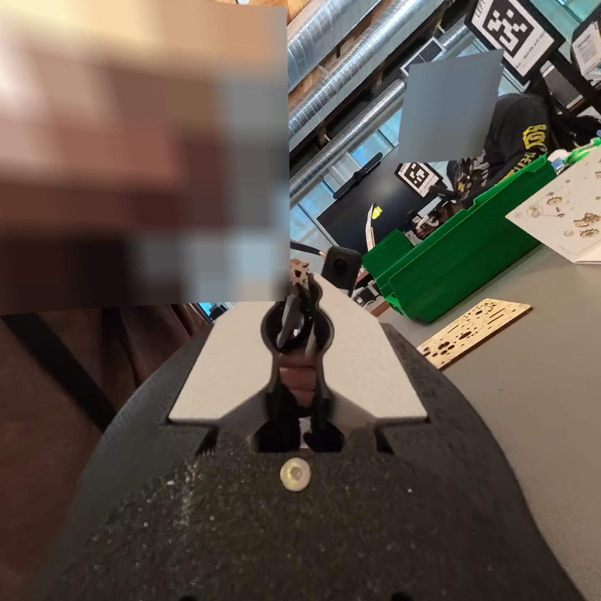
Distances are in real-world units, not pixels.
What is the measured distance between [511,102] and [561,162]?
0.71 m

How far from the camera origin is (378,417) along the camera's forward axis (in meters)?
0.06

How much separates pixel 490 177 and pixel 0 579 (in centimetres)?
151.2

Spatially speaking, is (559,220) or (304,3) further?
(304,3)

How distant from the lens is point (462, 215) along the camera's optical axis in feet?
1.88

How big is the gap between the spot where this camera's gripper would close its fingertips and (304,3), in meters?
3.95

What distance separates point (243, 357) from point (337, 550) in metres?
0.05

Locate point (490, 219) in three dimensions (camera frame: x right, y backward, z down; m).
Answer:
(0.288, -0.383, -0.122)

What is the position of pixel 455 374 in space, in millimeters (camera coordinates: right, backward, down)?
(159, -259, 76)

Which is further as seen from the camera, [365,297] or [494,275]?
[365,297]

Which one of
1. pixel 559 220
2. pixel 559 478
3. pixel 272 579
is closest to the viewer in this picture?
pixel 272 579

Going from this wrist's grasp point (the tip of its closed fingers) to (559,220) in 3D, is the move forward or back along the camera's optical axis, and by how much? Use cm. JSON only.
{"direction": "forward", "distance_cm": 13.8}

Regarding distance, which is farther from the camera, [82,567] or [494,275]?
[494,275]

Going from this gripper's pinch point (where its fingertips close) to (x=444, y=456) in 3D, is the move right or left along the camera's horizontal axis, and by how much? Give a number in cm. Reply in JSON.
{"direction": "right", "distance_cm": 3.3}

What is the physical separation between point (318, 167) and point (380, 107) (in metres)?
1.37

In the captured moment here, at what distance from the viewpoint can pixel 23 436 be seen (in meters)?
0.16

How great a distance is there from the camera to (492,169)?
1099mm

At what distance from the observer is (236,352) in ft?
0.27

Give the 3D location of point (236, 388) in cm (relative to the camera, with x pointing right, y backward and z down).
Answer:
(-1.8, -7.1, 2.5)

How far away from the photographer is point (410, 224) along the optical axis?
3.46 m

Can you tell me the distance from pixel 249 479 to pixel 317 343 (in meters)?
0.16

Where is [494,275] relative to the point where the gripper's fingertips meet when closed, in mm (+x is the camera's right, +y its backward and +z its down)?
(306, -245, -25)

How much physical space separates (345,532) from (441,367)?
28.3 cm

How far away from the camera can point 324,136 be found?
4522mm

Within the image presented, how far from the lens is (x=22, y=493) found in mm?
146

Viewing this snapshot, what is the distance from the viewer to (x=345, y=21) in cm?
255.6

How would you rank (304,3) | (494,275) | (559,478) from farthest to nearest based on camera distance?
(304,3) → (494,275) → (559,478)
